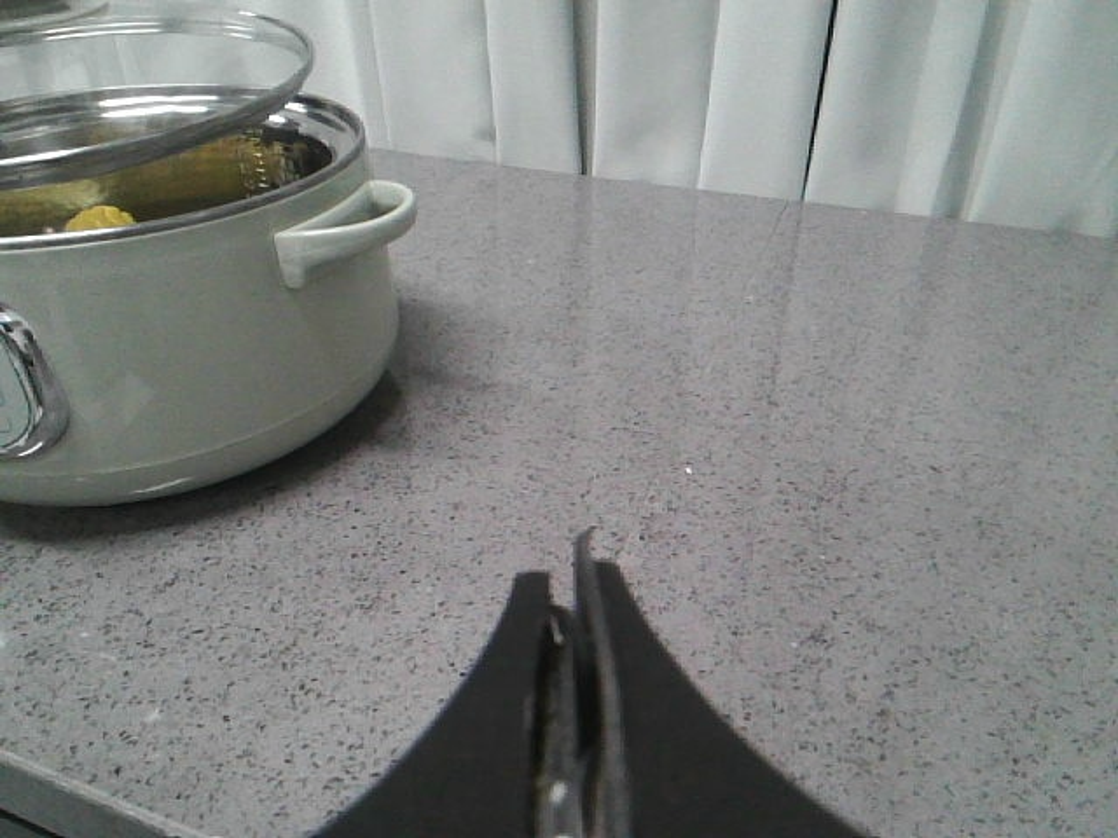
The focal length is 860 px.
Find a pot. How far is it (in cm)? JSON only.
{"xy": [180, 348], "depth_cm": 34.4}
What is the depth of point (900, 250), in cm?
65.7
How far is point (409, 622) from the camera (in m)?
0.338
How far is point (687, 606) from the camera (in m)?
0.346
